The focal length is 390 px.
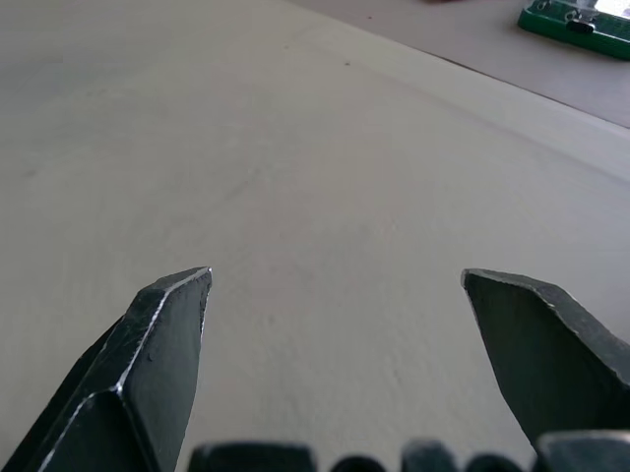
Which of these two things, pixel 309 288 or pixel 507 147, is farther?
pixel 507 147

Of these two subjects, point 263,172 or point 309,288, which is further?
point 263,172

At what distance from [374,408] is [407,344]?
0.085 ft

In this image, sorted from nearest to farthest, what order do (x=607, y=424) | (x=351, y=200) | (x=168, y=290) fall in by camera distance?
(x=607, y=424)
(x=168, y=290)
(x=351, y=200)

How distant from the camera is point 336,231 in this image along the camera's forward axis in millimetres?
178

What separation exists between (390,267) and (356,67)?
151 mm

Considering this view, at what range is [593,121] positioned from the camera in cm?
22.2

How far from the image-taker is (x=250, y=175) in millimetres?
202

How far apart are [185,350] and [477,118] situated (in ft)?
0.67

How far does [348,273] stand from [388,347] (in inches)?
1.41

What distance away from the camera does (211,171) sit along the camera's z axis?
0.667 ft

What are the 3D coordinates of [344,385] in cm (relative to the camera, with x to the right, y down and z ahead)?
(1.0, 5.4, 13.4)

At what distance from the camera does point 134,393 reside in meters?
0.06

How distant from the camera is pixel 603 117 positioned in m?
0.23

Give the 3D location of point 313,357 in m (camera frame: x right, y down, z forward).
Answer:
(-0.001, 0.046, 0.141)

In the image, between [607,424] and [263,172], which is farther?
[263,172]

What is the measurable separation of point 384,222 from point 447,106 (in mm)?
94

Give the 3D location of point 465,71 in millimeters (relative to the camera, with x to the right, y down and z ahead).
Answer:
(98, -106, 250)

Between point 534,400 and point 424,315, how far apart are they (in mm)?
75

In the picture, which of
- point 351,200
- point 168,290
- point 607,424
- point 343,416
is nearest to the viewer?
point 607,424

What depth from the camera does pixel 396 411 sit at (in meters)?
0.13

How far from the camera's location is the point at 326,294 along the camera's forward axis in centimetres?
15.7

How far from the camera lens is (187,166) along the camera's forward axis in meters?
0.21
